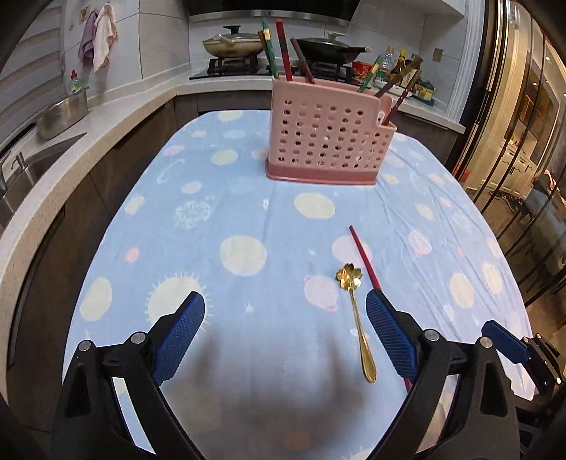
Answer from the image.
Query: Is it the case that the spot at pixel (x=357, y=257) lies farther from the camera than the spot at pixel (x=419, y=216)? True or false?
Result: false
Query: Not the pixel distance, the real one: how far is the spot at pixel (x=124, y=155) from the spot at pixel (x=433, y=237), in millimeters? No need to be exact. Write numbers in words.
Result: six hundred sixty-three millimetres
Query: how far is the spot at pixel (x=419, y=216) from the spot at pixel (x=401, y=125) in real life
[millimeters] No need to be exact. Write numbers in words.
Result: six hundred ninety-nine millimetres
Query: So how far away from us is the spot at pixel (x=386, y=315) in this picture, in millimeters? No need to be exact. Write numbers in words.
Result: eighty-seven millimetres
Query: farther from camera: the spot at pixel (x=124, y=155) or the spot at pixel (x=401, y=125)?
Result: the spot at pixel (x=401, y=125)
Query: Range to the spot at pixel (x=433, y=237), in millimeters? No need to be exact. Write numbers in words.
Result: two hundred sixty-six millimetres
